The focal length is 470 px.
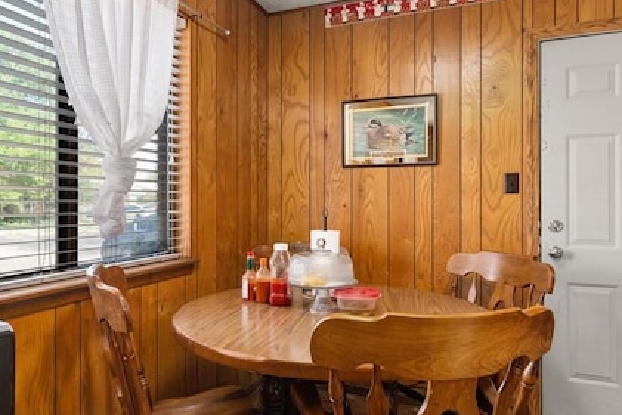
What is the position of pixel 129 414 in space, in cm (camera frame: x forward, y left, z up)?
(133, 54, -61)

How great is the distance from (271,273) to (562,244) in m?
1.62

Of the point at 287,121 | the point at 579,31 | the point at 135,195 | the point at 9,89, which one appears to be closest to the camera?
the point at 9,89

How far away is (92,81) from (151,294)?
2.99 ft

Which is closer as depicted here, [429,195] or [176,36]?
[176,36]

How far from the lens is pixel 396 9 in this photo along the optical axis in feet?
9.27

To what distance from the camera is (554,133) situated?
256 centimetres

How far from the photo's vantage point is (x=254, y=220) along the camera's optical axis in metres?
2.97

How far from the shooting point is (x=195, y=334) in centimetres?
144

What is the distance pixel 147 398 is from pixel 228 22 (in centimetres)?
208

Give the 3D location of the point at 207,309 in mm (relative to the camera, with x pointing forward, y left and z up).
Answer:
(1783, 405, -396)

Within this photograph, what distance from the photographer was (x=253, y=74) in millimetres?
2923

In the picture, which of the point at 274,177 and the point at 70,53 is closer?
the point at 70,53

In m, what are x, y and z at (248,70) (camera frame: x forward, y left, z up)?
(2.88, 0.39, 0.85)

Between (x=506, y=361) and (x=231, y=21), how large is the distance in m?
2.35

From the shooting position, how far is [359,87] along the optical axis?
9.58 feet

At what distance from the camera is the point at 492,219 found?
2.66 meters

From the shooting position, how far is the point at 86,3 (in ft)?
5.22

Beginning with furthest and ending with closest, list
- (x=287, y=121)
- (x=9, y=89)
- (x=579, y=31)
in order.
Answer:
1. (x=287, y=121)
2. (x=579, y=31)
3. (x=9, y=89)

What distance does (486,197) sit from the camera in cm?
267

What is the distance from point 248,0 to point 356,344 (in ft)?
8.24

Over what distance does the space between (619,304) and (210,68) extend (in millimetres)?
2448

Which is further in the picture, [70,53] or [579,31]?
[579,31]
